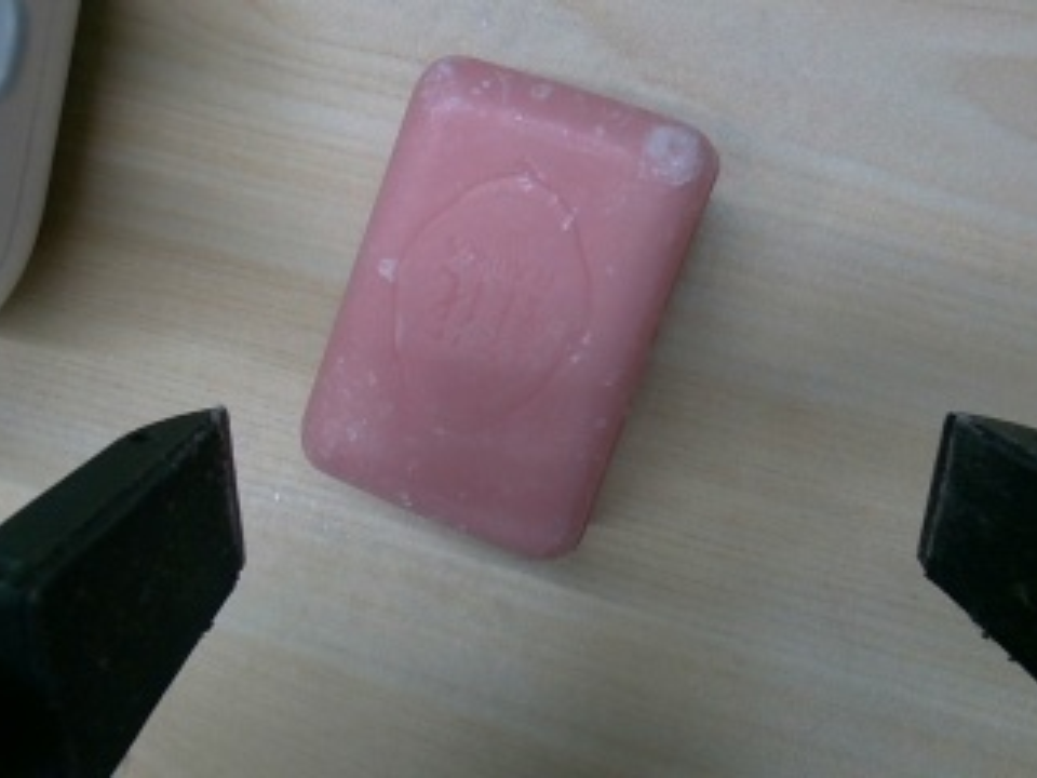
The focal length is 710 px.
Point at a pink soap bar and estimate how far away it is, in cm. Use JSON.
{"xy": [546, 186], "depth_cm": 11.4}
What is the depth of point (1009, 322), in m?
0.129
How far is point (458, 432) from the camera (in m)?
0.118
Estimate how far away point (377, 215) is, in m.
0.122
